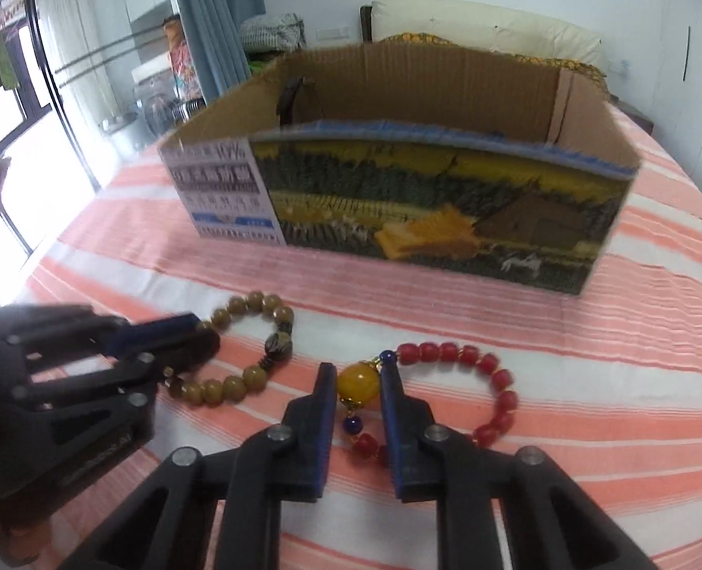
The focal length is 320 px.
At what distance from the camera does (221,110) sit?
0.745 feet

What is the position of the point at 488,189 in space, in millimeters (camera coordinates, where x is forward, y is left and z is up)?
(123, -60, 42)

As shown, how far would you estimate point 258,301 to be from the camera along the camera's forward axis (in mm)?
170

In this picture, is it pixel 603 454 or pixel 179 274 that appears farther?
pixel 179 274

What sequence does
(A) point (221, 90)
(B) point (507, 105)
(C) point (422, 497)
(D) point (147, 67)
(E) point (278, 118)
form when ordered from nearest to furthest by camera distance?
(C) point (422, 497)
(B) point (507, 105)
(E) point (278, 118)
(A) point (221, 90)
(D) point (147, 67)

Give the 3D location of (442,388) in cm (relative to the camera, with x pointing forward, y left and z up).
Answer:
(13.2, -4.1, -4.6)

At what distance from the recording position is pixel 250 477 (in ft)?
0.205

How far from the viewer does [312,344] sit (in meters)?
0.155

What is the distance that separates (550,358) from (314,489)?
12.7cm

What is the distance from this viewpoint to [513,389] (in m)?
0.125

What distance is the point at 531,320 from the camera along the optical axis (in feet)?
0.479

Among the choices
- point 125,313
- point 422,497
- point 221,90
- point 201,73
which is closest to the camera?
point 422,497

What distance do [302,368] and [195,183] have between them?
14.0cm

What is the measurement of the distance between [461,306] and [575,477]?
0.106 meters

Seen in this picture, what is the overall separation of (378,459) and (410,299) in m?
0.085

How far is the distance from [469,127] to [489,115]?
0.026 m

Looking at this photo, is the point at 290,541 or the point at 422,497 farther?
the point at 290,541

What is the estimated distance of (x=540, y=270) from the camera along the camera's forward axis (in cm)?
14.7

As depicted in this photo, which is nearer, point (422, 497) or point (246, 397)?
point (422, 497)

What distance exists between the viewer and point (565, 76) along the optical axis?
18.5 cm

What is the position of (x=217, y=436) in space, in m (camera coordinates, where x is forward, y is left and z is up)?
(0.127, 0.064, -0.071)

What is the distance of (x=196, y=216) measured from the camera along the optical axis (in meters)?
0.214
